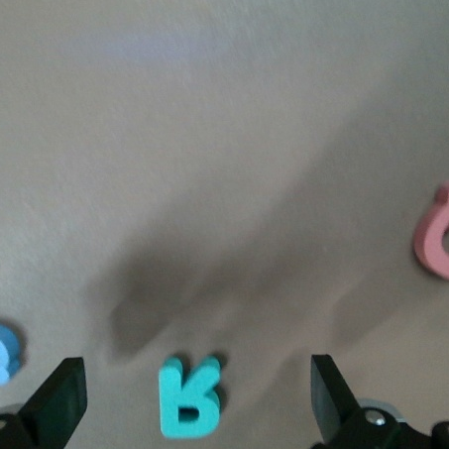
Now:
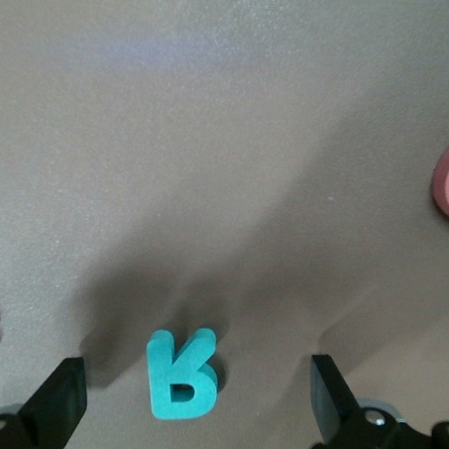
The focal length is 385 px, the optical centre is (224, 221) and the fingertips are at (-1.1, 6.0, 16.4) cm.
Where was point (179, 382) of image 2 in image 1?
[186, 406]
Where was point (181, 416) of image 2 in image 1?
[187, 435]
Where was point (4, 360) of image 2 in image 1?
[30, 380]
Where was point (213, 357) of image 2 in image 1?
[217, 383]
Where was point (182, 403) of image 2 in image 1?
[188, 424]
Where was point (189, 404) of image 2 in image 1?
[195, 425]
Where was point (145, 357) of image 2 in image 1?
[156, 382]
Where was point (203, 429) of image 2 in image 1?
[205, 447]
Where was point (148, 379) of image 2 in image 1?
[158, 401]
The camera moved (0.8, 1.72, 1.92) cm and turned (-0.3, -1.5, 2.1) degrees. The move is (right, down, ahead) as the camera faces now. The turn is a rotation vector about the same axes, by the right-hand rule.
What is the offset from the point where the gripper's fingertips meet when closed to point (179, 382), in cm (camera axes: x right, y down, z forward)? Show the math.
In image 1: (186, 406)
Lens distortion: small
Without the rotation = (186, 406) rotated by (0.3, 1.5, -2.1) degrees = (203, 404)
Shift in x = 203 - 179 = 24 px
Pixels from centre = 203 - 224 = -21 px
Depth = (focal length · move right - pixels from centre · move ahead) / shift = (385 · 0.8 - (-21) · 1.92) / 24 = (308 - (-40.32)) / 24 = 348.32 / 24 = 14.5 cm
Right of the camera = (x - centre x) · depth / focal length = (179 - 224) · 14.5 / 385 = -1.7 cm
Down from the camera = (y - centre y) · depth / focal length = (382 - 221) · 14.5 / 385 = 6.1 cm
From the fingertips = (right, down, depth) - fingertips = (-1.7, 6.1, 14.5) - (-1.1, 6.0, 16.4) = (-0.6, 0.1, -1.9) cm
Between the fingers? yes
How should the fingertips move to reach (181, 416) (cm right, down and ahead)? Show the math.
In image 1: (187, 435)
Lens distortion: small
Without the rotation = (187, 435) rotated by (0.3, 1.5, -2.1) degrees = (205, 433)
Shift in x = 205 - 181 = 24 px
Pixels from centre = 205 - 224 = -19 px
Depth = (focal length · move right - pixels from centre · move ahead) / shift = (385 · 0.8 - (-19) · 1.92) / 24 = (308 - (-36.48)) / 24 = 344.48 / 24 = 14.4 cm
Right of the camera = (x - centre x) · depth / focal length = (181 - 224) · 14.4 / 385 = -1.6 cm
Down from the camera = (y - centre y) · depth / focal length = (416 - 221) · 14.4 / 385 = 7.3 cm
From the fingertips = (right, down, depth) - fingertips = (-1.6, 7.3, 14.4) - (-1.1, 6.0, 16.4) = (-0.5, 1.3, -2.0) cm
Between the fingers? maybe
